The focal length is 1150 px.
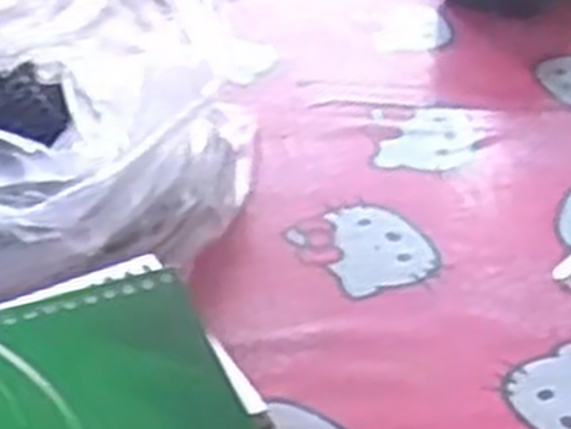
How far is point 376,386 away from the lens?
574 millimetres

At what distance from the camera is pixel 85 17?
623 mm

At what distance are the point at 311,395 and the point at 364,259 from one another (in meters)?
0.111

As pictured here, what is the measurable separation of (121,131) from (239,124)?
0.634 ft

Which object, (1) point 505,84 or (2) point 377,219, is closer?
(2) point 377,219

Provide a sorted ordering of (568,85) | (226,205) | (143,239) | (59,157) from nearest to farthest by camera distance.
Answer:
1. (59,157)
2. (143,239)
3. (226,205)
4. (568,85)

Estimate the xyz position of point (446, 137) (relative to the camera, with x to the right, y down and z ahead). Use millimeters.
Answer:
(105, -50, 755)

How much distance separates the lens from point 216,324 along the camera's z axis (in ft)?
2.021

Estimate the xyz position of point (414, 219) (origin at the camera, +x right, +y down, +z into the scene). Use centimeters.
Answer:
(7.6, 0.3, 68.4)

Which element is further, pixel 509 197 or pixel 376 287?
pixel 509 197

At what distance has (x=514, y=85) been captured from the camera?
0.808 m

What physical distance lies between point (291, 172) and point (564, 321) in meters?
0.198

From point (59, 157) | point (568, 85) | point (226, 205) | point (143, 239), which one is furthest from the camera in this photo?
point (568, 85)

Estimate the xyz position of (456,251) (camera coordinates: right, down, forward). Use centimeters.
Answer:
(9.7, 2.1, 66.1)

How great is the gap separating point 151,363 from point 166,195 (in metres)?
0.256

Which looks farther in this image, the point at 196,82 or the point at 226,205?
the point at 226,205

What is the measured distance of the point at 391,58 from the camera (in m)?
0.853

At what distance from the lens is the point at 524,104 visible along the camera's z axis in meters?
0.786

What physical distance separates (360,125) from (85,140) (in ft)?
0.888

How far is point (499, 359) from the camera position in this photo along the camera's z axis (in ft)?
1.939

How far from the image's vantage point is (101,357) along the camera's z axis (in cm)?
34.3

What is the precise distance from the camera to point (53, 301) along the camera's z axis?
366mm

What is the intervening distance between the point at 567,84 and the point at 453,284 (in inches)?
9.26
